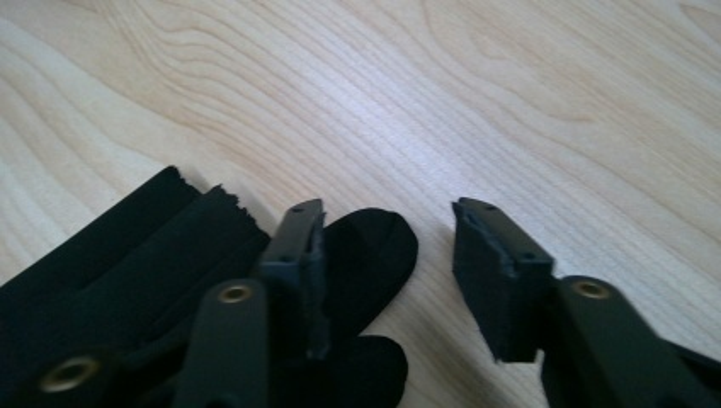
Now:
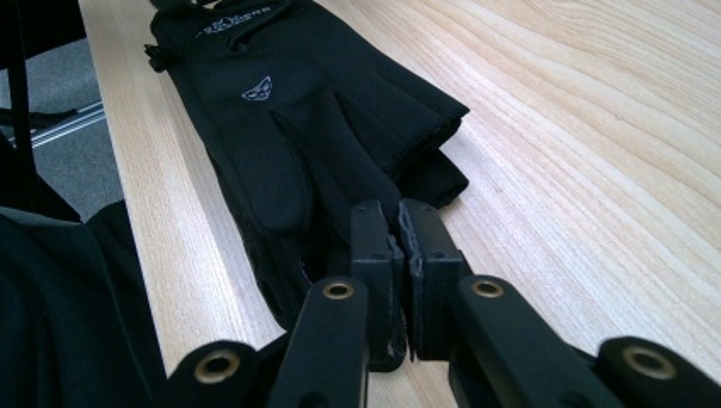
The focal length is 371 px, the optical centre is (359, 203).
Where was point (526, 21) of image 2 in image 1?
[120, 76]
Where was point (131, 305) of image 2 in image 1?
out of view
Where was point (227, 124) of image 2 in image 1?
out of view
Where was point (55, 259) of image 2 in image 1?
out of view
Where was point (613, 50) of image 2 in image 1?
[225, 117]
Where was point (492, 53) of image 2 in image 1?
[57, 149]
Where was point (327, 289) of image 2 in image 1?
on the gripper
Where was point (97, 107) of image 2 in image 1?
out of view
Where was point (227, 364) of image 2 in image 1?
on the gripper
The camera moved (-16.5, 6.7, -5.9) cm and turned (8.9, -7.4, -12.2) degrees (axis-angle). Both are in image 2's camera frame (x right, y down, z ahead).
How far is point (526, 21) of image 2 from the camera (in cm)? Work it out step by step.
In image 1: (120, 76)
Lens distortion: small
With the camera's turn undone = (120, 76) rotated by (-8.9, 7.4, 12.2) degrees = (214, 106)
Parallax in x = 214 - 526 = -312 px
Pixels from centre = 214 - 359 = -145 px
Depth = (focal length * move right - pixels from centre * move ahead) / parallax = (371 * (-16.5) - (-145) * (-5.9)) / (-312) = (-6121.5 - 855.5) / (-312) = -6977 / (-312) = 22.4 cm
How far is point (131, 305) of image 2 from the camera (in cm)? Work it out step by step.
In image 1: out of view, so can't triangulate
Estimated depth: about 20.3 cm
